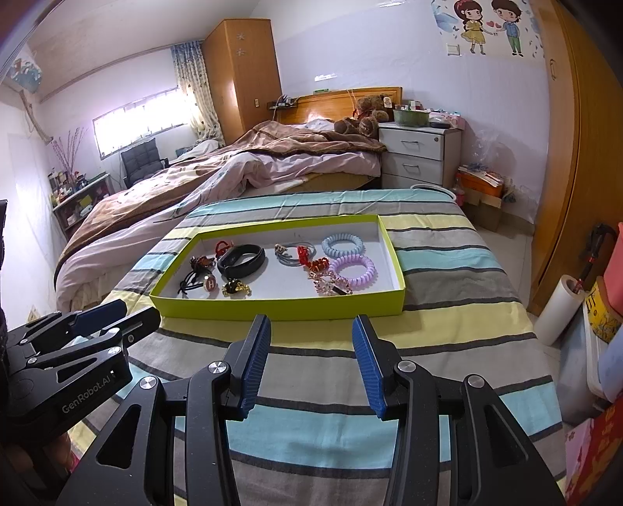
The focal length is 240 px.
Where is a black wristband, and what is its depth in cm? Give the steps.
Location: (226, 266)
Opposite edges: (218, 270), (264, 251)
Size in pixels = √((264 − 218)² + (270 − 251)²) = 50 px
Physical size ≈ 6.3 cm
Depth = focal length × physical size ÷ size in pixels = 240 × 6.3 ÷ 50 = 30.2 cm
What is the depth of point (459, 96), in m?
1.04
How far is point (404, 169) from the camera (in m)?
1.21
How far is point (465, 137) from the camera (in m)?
1.13
